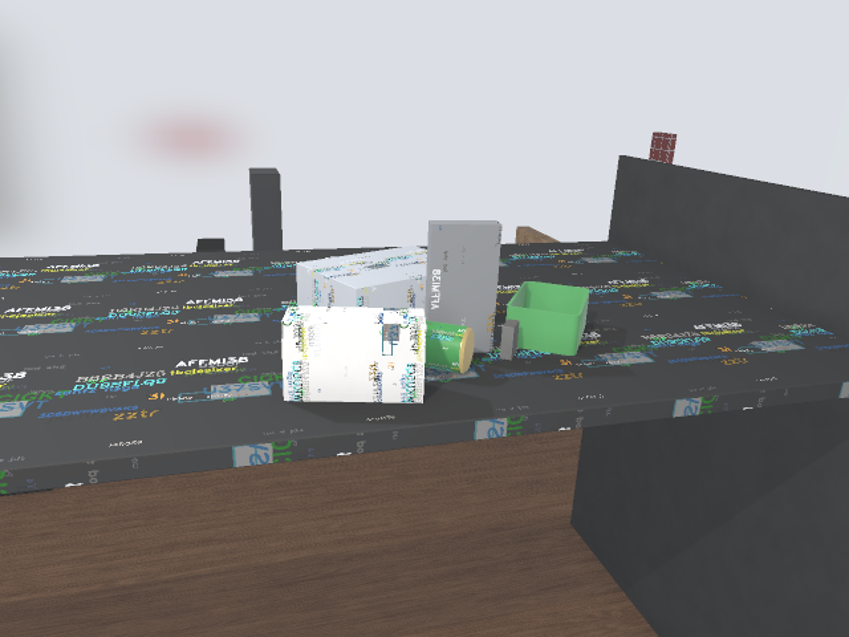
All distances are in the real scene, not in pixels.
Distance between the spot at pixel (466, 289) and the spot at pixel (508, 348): 10.6cm
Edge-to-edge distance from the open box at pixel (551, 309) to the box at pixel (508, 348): 1.9cm
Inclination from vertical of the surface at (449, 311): 0°
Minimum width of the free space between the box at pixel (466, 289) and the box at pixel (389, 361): 10.3cm
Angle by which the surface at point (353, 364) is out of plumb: 0°
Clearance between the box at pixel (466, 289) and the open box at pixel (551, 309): 2.8cm
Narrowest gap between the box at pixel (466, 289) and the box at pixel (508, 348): 1.7cm
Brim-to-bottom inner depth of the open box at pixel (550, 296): 6.1cm
